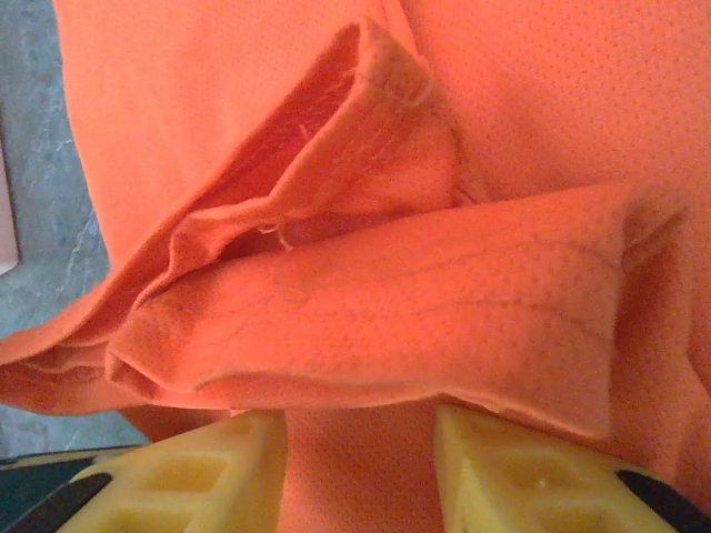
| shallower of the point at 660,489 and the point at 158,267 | The point at 660,489. |
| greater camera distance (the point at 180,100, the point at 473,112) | The point at 180,100. |
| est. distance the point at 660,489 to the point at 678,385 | 2 cm. |
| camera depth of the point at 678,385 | 7 cm. |
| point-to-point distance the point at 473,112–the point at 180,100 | 9 cm. |
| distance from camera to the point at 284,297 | 9 cm. |
